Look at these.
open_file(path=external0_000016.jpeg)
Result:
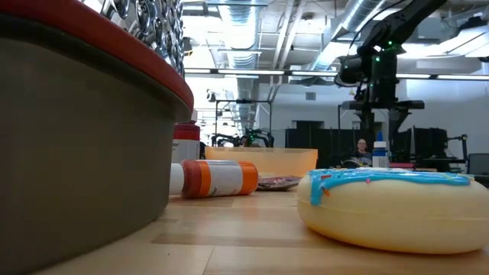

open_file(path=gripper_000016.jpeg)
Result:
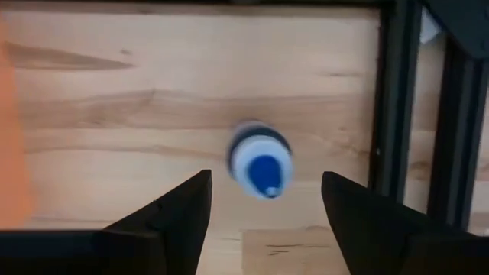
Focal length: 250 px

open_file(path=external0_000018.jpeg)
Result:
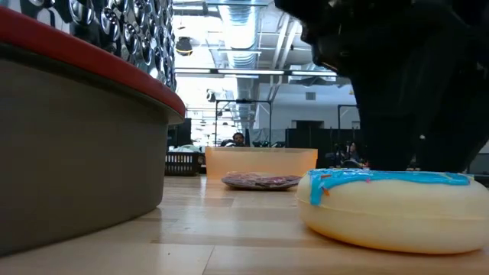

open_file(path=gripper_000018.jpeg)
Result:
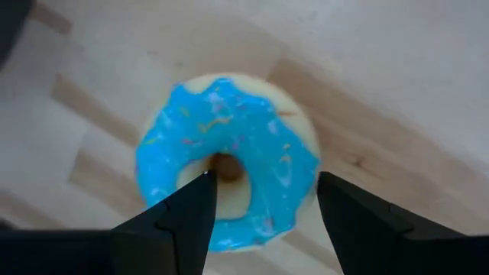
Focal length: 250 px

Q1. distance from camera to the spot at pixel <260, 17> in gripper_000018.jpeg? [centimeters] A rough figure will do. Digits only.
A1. 11

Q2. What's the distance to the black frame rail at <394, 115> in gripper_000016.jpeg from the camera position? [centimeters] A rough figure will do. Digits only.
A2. 19

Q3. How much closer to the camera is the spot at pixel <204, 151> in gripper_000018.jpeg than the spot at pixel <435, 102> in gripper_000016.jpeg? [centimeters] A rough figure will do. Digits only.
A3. 10

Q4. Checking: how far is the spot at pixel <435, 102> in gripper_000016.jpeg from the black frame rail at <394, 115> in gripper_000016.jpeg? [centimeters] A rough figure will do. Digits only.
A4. 5

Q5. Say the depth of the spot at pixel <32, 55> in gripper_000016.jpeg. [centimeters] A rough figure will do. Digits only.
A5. 19

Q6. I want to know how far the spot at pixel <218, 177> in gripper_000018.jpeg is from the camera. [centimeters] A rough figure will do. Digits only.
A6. 11

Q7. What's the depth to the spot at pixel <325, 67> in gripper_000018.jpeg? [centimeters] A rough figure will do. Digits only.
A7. 11

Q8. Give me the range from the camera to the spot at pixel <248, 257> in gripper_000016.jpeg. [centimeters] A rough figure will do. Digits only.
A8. 22

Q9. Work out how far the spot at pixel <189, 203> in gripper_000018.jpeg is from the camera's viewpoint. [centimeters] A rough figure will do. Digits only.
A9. 8

